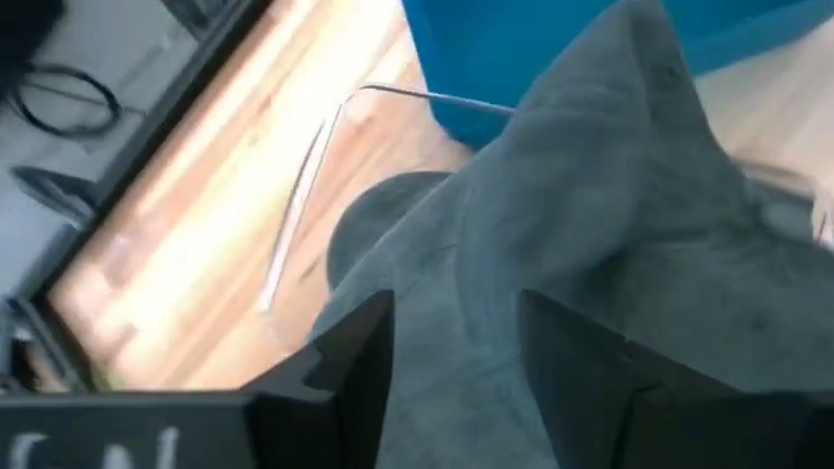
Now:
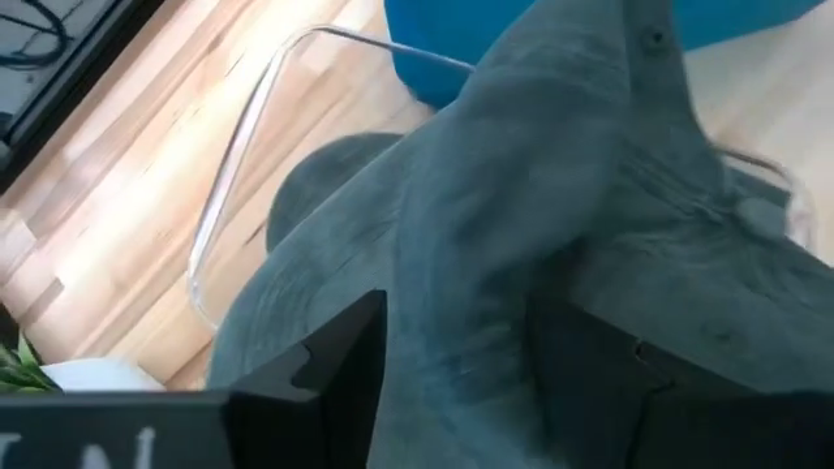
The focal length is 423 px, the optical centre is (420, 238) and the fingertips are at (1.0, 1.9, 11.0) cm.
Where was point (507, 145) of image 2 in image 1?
[548, 175]
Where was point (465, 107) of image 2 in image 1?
[510, 145]
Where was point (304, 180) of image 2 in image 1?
[357, 218]
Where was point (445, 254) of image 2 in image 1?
[502, 270]
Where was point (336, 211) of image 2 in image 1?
[398, 242]
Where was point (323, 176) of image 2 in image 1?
[376, 213]
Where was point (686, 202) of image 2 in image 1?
[712, 212]
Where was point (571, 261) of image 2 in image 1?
[611, 269]
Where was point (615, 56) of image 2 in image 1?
[634, 93]
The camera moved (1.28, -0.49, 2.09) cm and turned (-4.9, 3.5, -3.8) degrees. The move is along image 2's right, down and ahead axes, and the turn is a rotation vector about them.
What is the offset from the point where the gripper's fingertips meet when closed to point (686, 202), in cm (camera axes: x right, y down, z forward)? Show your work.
Match in image 1: (712, 212)
Lens distortion: small
Without the rotation = (712, 212) rotated by (4.9, -3.5, 3.8) degrees = (679, 195)
Parallax in x = 679 - 686 = -7 px, too small to triangulate
Depth by eye ≈ 13.6 cm
Right of the camera = (x - centre x) · depth / focal length = (686 - 420) · 13.6 / 423 = 8.6 cm
Down from the camera = (y - centre y) · depth / focal length = (202 - 238) · 13.6 / 423 = -1.2 cm
Offset = (right, down, depth) - fingertips = (8.6, -1.2, 13.6) - (1.0, 1.9, 11.0) = (7.6, -3.1, 2.6) cm
Between the fingers? no
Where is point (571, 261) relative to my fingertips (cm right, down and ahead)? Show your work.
Match in image 1: (611, 269)
Lens distortion: small, but the parallax is too slight for a reliable depth
Depth by eye ≈ 12.3 cm
Right of the camera = (x - centre x) · depth / focal length = (571 - 420) · 12.3 / 423 = 4.4 cm
Down from the camera = (y - centre y) · depth / focal length = (261 - 238) · 12.3 / 423 = 0.7 cm
Offset = (right, down, depth) - fingertips = (4.4, 0.7, 12.3) - (1.0, 1.9, 11.0) = (3.4, -1.2, 1.3) cm
Between the fingers? no
